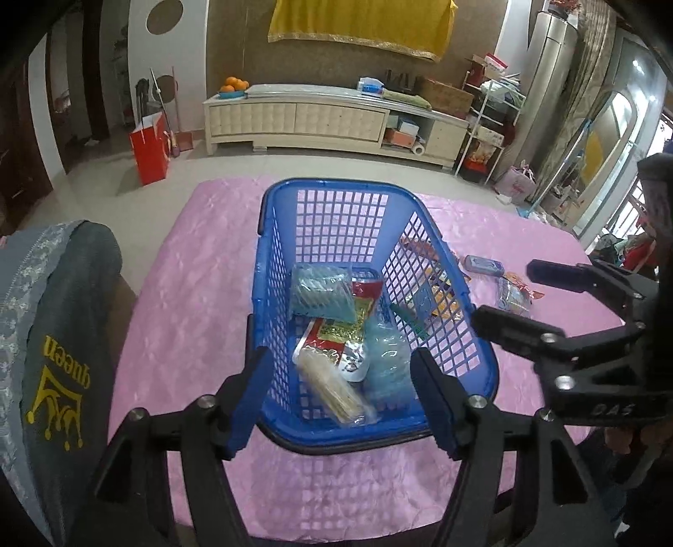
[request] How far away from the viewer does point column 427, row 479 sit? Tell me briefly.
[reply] The depth of point column 427, row 479 is 211 millimeters.
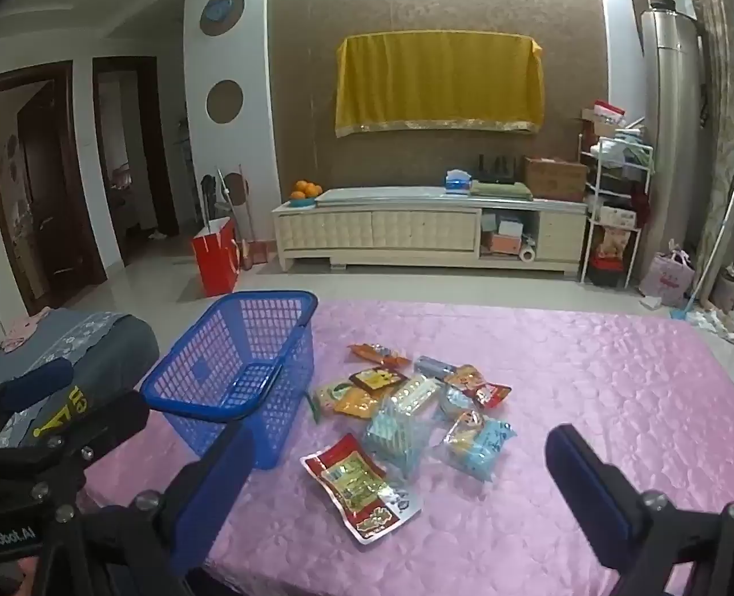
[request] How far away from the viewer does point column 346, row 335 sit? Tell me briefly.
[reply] The depth of point column 346, row 335 is 654 millimeters.
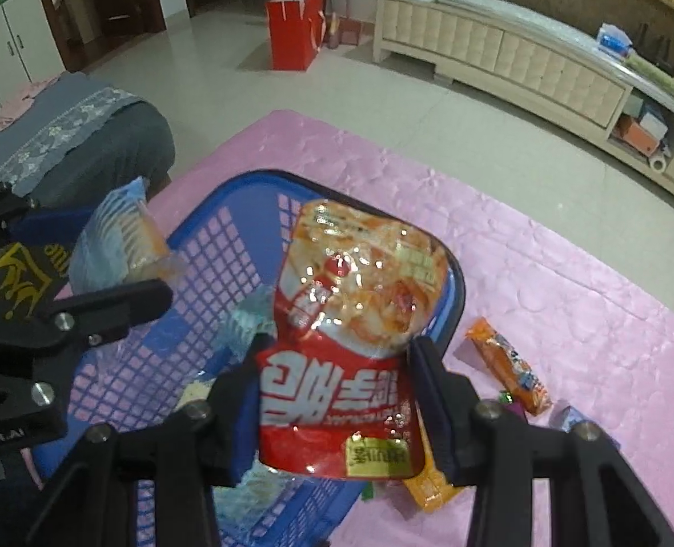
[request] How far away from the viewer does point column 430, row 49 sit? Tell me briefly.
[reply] The depth of point column 430, row 49 is 1249 millimeters.
